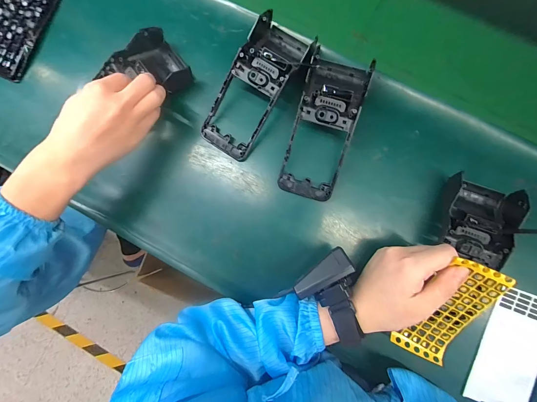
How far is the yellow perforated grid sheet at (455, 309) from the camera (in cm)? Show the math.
Edge pixels: (488, 267), (413, 354)
Actual size ≈ 12.0 cm
Size in pixels = √((488 − 413)² + (354 − 267)²) = 115 px
Focal length ≈ 270 px
Distance from the camera = focal length × actual size / size in pixels = 270 × 12.0 / 115 = 28.2 cm
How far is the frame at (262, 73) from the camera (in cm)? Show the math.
Edge pixels: (288, 33), (214, 146)
Actual size ≈ 17.8 cm
Size in pixels = √((288 − 214)² + (146 − 33)²) = 135 px
Distance from the camera = focal length × actual size / size in pixels = 270 × 17.8 / 135 = 35.6 cm
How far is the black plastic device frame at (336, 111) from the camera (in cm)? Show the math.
Edge pixels: (343, 64), (299, 195)
Actual size ≈ 17.6 cm
Size in pixels = √((343 − 299)² + (195 − 64)²) = 138 px
Distance from the camera = focal length × actual size / size in pixels = 270 × 17.6 / 138 = 34.4 cm
